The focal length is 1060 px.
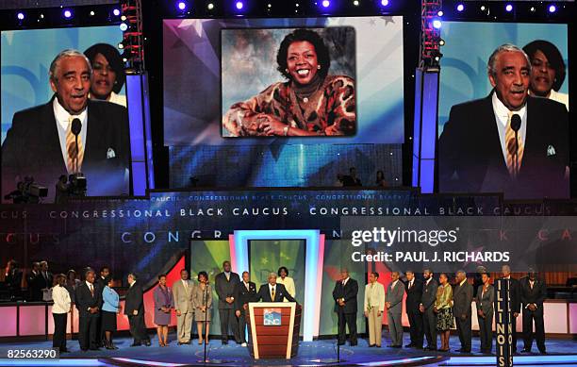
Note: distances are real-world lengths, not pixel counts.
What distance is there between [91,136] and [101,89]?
108 cm

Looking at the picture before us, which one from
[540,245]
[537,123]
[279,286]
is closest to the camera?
[279,286]

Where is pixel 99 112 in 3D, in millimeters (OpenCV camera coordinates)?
(-4242, -1587, 23719)

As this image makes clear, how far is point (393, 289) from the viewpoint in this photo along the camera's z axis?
57.2 feet

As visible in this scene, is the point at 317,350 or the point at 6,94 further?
the point at 6,94

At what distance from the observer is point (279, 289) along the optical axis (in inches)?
654

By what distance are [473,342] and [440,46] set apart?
271 inches

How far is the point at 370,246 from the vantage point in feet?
62.8

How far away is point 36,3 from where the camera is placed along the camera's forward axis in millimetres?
23500

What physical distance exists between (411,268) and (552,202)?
299cm

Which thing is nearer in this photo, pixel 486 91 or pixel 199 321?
pixel 199 321

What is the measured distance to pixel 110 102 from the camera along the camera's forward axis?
2367 cm

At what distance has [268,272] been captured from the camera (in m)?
18.8

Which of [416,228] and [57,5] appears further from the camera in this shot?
[57,5]

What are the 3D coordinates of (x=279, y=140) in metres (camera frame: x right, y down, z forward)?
(-0.20, -0.95, 23.06)

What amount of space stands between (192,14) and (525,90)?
755 centimetres

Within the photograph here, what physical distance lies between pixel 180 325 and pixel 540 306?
19.4 feet

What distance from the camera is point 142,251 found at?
19.4m

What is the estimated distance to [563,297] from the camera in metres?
18.6

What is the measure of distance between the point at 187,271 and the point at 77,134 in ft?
22.0

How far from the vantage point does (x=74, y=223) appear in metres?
19.5

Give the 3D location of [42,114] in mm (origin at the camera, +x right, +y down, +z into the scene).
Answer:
(-5508, -1544, 23703)

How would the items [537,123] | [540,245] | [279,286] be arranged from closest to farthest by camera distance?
1. [279,286]
2. [540,245]
3. [537,123]
